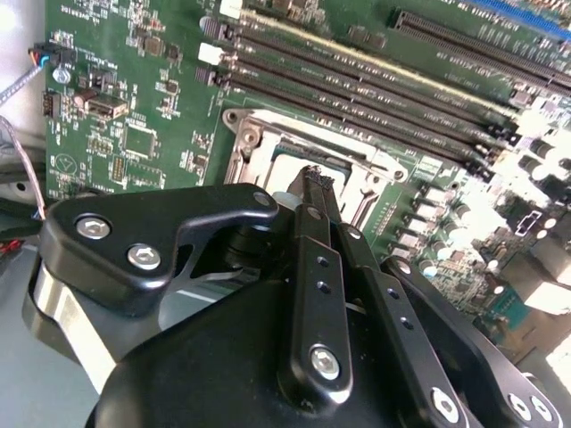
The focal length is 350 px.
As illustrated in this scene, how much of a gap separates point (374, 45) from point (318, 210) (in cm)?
8.9

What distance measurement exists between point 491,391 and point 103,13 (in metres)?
0.205

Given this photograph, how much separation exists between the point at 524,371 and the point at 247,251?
20.4cm

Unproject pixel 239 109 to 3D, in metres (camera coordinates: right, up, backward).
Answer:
(-0.023, 0.052, -0.178)

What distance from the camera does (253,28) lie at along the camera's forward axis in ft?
0.512

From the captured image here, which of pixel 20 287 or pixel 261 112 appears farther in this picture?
pixel 20 287

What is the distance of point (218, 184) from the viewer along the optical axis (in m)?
0.201

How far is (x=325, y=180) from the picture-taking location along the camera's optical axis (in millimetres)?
156

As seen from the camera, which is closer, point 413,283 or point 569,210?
point 413,283

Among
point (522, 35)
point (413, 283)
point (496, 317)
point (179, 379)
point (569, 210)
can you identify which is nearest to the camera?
point (179, 379)

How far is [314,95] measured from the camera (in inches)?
6.76

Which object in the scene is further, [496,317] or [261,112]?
[496,317]

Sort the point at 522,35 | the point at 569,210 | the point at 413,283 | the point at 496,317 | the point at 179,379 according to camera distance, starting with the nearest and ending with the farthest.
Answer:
the point at 179,379 → the point at 413,283 → the point at 522,35 → the point at 569,210 → the point at 496,317

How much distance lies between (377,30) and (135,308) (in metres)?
0.153

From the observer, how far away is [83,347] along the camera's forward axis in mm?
69

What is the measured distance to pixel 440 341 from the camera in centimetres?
9.9

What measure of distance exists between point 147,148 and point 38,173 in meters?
0.081

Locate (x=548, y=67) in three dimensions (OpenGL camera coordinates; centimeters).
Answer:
(11.7, 6.4, -15.5)

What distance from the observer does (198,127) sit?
186 millimetres

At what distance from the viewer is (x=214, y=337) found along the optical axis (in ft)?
0.218

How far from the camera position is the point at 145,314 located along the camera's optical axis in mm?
73

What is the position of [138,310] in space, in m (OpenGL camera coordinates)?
(-0.029, -0.020, -0.071)

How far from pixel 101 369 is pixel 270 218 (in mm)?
61
